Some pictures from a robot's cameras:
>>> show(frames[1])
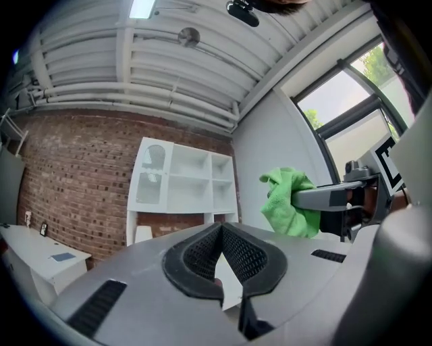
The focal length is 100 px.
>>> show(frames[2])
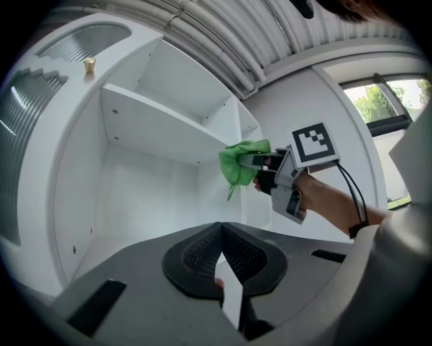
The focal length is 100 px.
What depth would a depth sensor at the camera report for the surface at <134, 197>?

about 28.4 centimeters

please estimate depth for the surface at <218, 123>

about 45.9 centimeters

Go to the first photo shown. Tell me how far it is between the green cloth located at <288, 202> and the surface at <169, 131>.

about 155.3 centimeters

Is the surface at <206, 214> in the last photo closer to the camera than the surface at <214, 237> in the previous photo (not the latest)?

no

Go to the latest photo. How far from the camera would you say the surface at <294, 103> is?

about 75.5 centimeters

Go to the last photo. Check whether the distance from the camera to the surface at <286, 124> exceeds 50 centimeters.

yes

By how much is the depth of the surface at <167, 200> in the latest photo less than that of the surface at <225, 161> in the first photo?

94.5 centimeters

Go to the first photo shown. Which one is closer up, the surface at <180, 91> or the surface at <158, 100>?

the surface at <158, 100>

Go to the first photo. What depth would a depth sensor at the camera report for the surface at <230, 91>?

about 136.5 centimeters

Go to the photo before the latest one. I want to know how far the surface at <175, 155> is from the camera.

about 111.7 centimeters

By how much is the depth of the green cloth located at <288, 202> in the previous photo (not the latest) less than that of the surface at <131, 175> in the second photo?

18.2 centimeters

